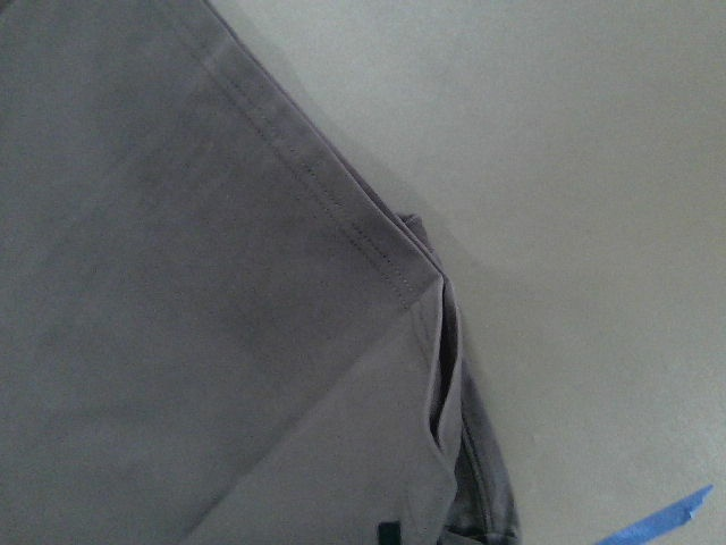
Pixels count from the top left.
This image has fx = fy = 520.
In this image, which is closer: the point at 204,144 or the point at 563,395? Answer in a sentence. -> Of the two, the point at 204,144 and the point at 563,395, the one nearest the camera is the point at 563,395.
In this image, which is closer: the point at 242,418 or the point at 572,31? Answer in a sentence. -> Of the two, the point at 242,418 and the point at 572,31, the one nearest the camera is the point at 572,31.
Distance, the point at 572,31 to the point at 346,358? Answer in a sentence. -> Measured in 3D, the distance from the point at 572,31 to the point at 346,358 is 177 mm.
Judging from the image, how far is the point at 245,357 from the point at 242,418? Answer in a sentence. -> The straight-line distance between the point at 245,357 and the point at 242,418 is 30 mm.
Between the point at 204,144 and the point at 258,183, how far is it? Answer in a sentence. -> As the crow flies, the point at 258,183 to the point at 204,144 is 35 mm.
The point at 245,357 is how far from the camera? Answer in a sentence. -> The z-distance from the camera to the point at 245,357 is 261 mm.
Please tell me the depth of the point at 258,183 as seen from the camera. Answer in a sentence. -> The estimated depth of the point at 258,183 from the camera is 261 mm.
